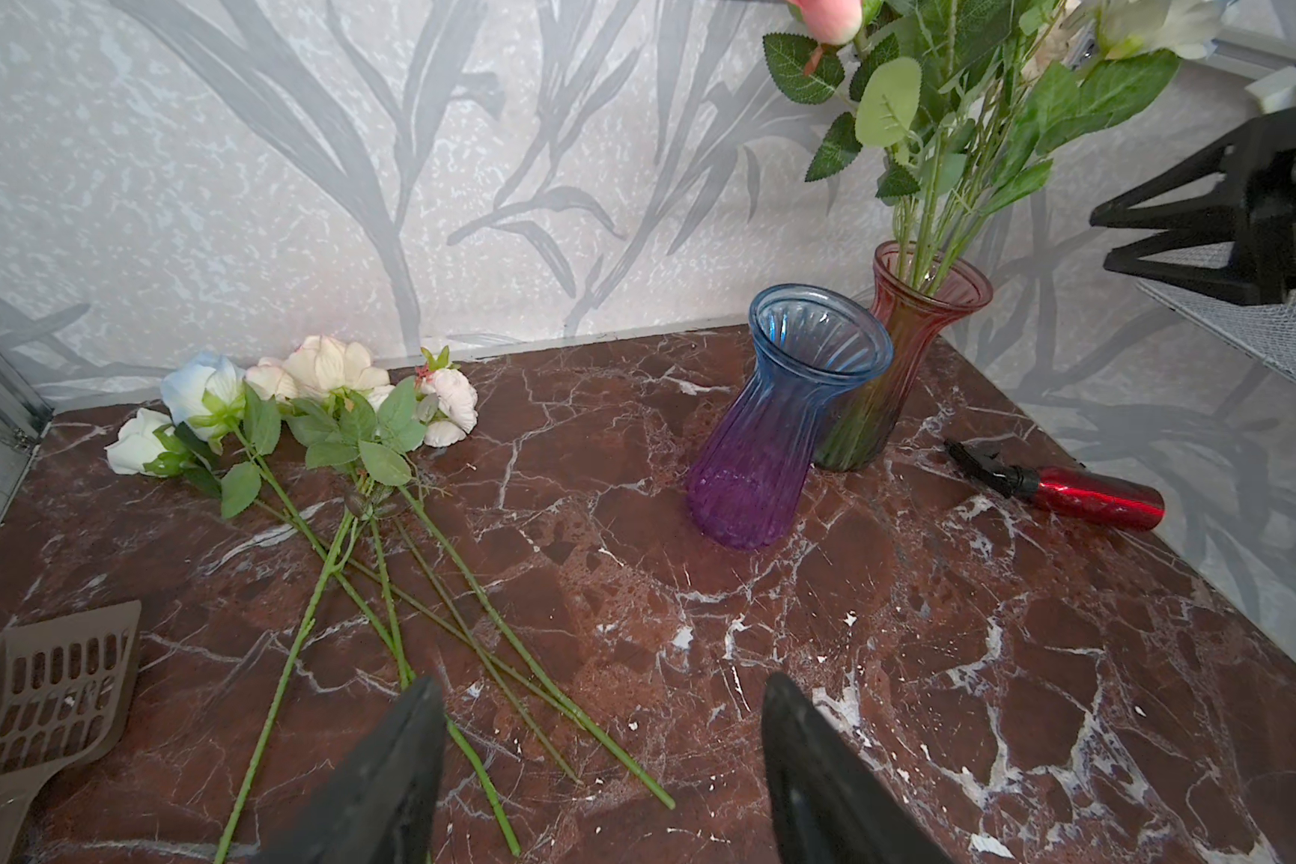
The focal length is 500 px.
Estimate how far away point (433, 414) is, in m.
0.509
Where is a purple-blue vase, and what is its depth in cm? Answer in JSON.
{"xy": [821, 346], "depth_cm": 39.6}
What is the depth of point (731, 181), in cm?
62.8
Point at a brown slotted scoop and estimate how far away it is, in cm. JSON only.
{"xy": [43, 720], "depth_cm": 34.9}
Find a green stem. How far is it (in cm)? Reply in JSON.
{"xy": [582, 717], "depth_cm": 37.8}
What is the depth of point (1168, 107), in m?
0.556
